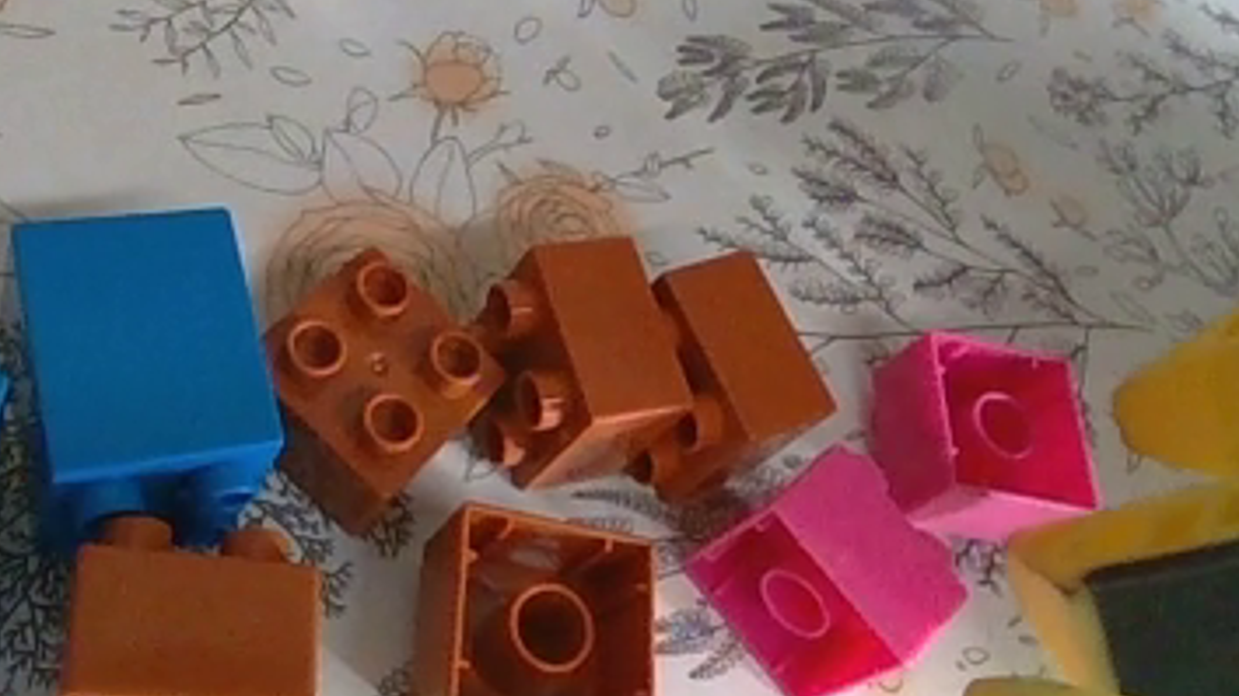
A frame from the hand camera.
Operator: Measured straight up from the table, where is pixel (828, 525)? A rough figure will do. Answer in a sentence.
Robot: Its height is 0.03 m.
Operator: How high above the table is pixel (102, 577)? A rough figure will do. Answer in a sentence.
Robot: Its height is 0.03 m.
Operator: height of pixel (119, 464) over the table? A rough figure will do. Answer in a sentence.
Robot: Its height is 0.03 m.
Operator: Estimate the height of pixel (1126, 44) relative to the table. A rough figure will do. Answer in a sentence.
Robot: Its height is 0.00 m.
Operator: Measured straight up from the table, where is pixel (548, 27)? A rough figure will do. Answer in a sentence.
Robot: It's 0.00 m up.
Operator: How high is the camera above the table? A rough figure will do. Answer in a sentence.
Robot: The camera is at 0.20 m.
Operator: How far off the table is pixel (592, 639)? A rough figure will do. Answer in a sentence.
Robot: It's 0.02 m up.
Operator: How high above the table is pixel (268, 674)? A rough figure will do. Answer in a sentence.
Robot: It's 0.03 m up.
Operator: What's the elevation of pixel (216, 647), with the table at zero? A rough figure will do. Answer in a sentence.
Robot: It's 0.03 m up.
